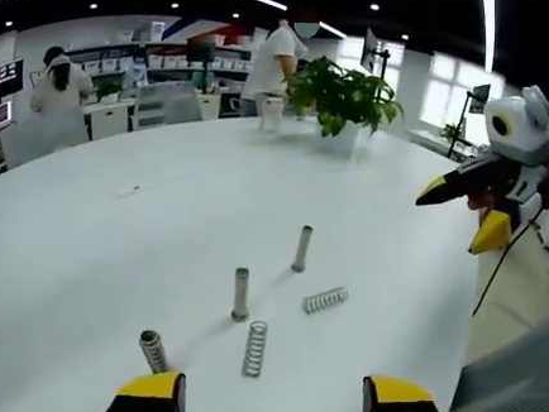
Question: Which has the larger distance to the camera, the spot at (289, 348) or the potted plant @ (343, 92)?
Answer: The potted plant @ (343, 92).

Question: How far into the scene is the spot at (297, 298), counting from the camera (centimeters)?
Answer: 27.3 centimeters.

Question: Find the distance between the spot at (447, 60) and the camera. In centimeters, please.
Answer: 397.5 centimeters.

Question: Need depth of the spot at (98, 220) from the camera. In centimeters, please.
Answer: 36.4 centimeters.

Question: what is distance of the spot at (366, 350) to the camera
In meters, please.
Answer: 0.217 meters.

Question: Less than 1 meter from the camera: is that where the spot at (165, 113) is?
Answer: No.

